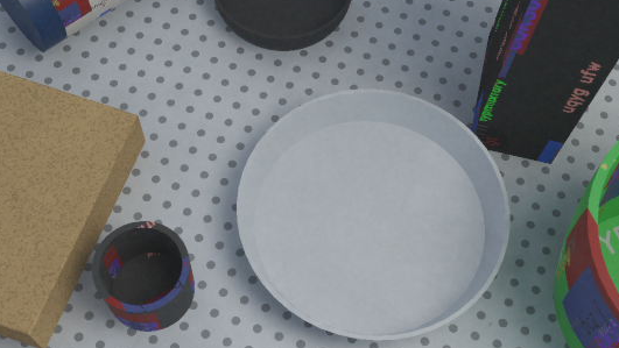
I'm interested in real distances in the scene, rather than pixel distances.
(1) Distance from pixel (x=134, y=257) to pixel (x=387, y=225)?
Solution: 14.1cm
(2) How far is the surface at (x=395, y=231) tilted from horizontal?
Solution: 0°
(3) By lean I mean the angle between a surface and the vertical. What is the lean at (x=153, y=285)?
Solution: 90°
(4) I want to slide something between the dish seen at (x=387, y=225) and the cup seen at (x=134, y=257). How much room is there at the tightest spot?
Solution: 2.8cm
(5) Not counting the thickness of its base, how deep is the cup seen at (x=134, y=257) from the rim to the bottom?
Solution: 3.5cm
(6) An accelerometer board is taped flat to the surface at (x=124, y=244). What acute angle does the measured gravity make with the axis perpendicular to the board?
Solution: 89°
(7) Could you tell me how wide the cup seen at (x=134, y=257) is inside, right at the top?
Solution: 4.1cm
